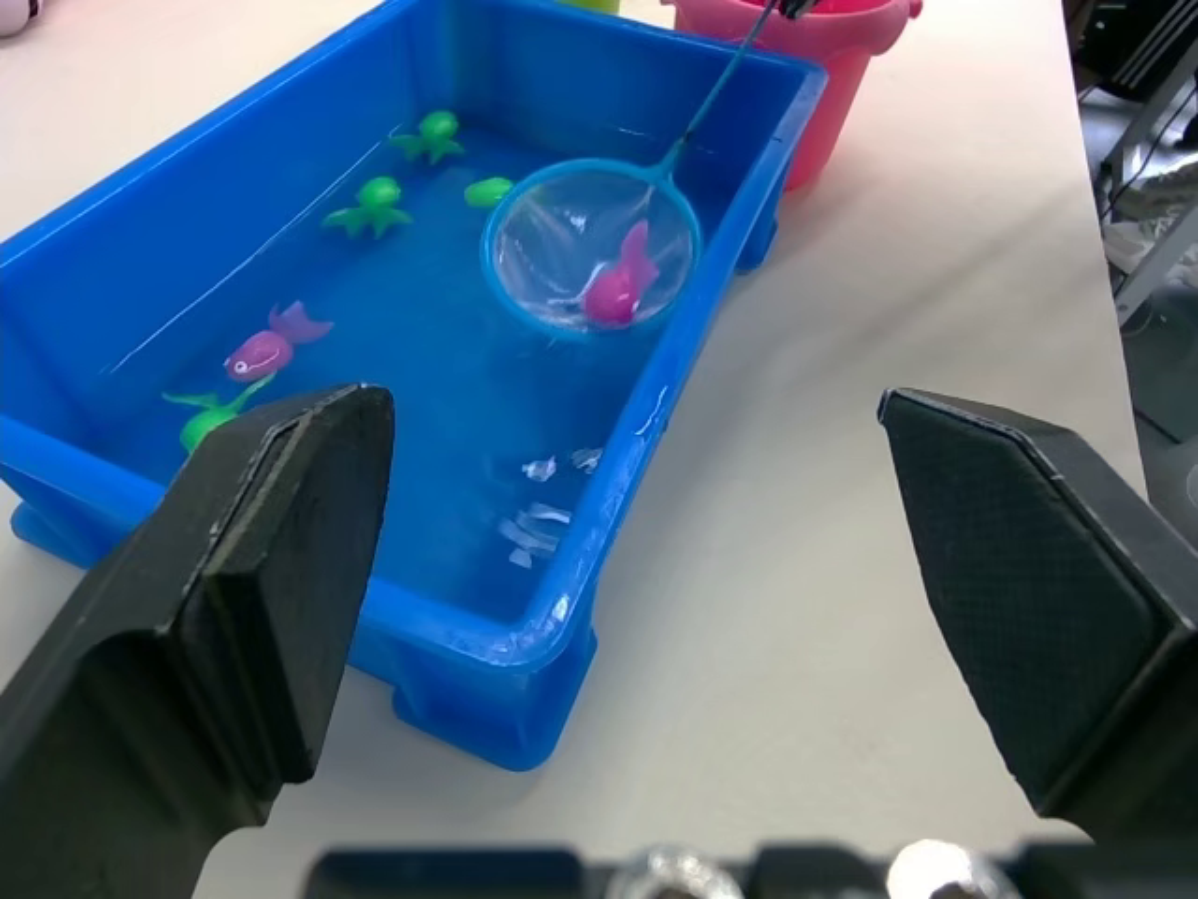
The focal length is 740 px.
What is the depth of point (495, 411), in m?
0.247
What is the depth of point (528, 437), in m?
0.241
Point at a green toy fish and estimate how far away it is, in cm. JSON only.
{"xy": [377, 210], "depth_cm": 31.1}
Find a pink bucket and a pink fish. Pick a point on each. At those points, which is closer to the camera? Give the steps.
Pink bucket: pixel (837, 36), depth ~ 29.5 cm
Pink fish: pixel (268, 351), depth ~ 25.5 cm
Depths: 25.5 < 29.5
Answer: pink fish
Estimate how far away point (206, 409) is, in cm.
24.4
